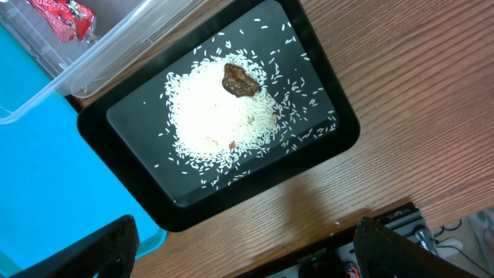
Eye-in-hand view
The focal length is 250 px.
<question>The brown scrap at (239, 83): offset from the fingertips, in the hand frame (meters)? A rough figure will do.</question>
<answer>0.01 m left, 0.01 m up and 0.21 m forward in the gripper frame.</answer>
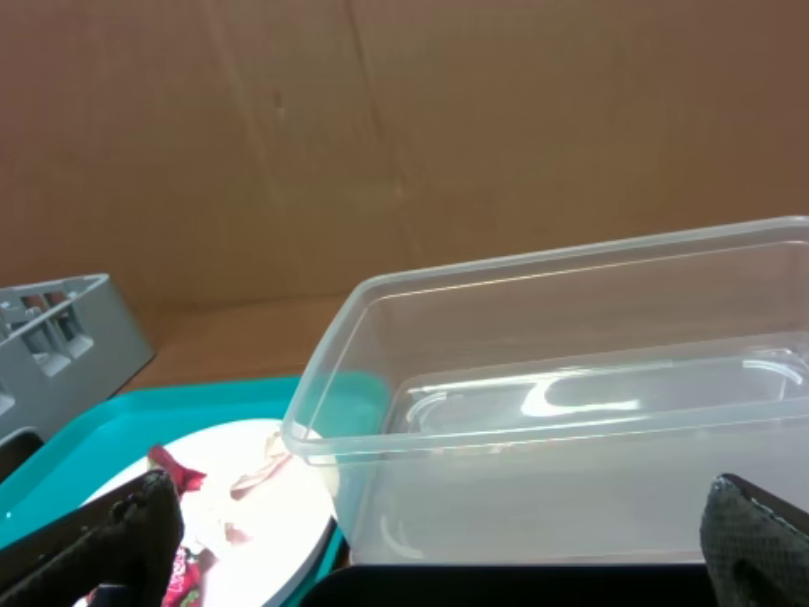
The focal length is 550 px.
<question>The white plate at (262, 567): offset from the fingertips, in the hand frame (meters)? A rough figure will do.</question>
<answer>0.10 m left, 0.20 m down and 0.15 m forward in the gripper frame.</answer>
